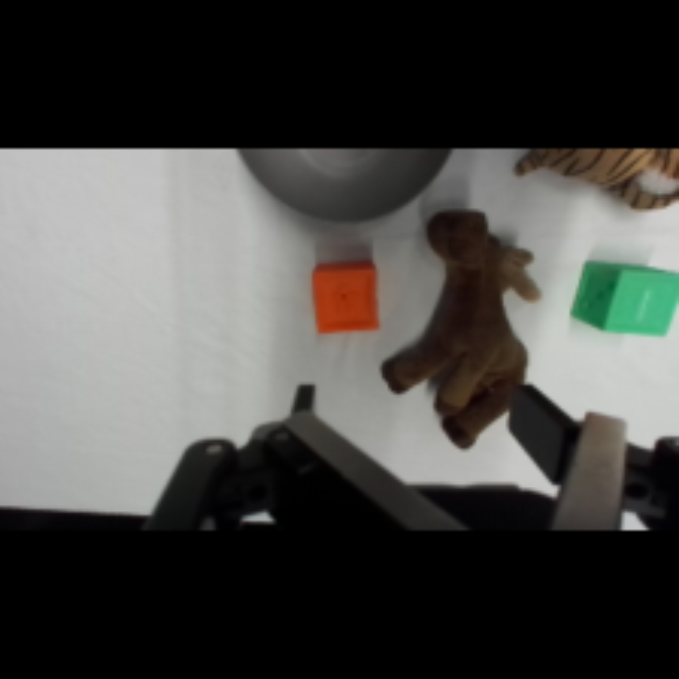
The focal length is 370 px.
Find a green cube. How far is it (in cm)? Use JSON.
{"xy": [610, 298], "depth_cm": 31.7}
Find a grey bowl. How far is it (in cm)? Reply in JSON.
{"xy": [334, 186], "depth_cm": 32.7}
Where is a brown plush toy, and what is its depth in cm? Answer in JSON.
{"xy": [471, 344], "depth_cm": 32.0}
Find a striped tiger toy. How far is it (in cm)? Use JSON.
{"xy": [644, 177], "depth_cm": 28.4}
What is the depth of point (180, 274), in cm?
36.4
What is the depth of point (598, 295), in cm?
33.2
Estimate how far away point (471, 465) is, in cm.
43.2
